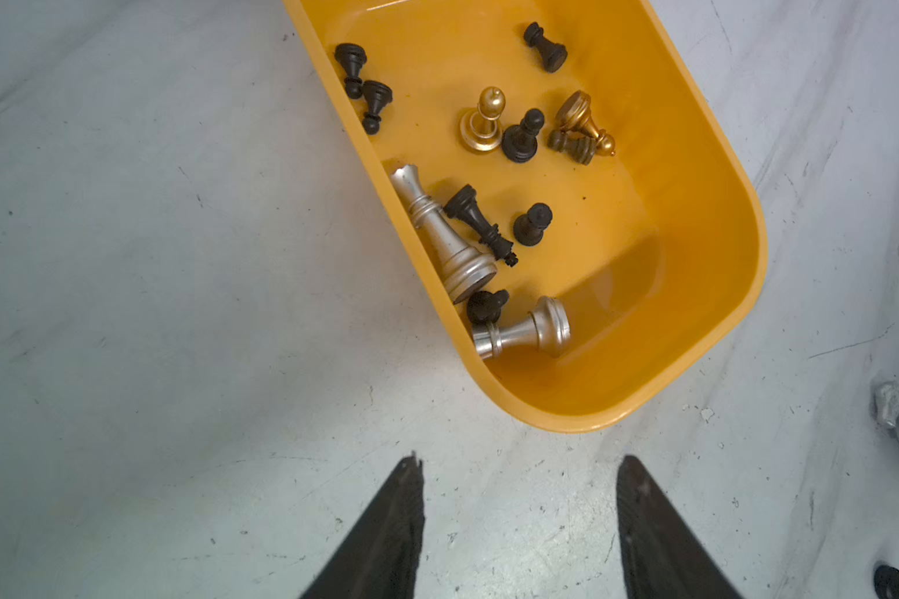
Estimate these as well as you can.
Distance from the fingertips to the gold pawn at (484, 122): 160 millimetres.
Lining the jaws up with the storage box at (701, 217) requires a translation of 107 millimetres right and 6 millimetres up.
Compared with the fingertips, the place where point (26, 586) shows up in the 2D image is lower.
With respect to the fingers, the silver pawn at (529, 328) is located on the right.
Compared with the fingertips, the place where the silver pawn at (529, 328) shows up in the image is higher.
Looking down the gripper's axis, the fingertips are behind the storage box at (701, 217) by 139 millimetres.
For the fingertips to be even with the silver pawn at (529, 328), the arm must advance 89 millimetres.
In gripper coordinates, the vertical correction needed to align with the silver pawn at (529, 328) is 27 millimetres down.
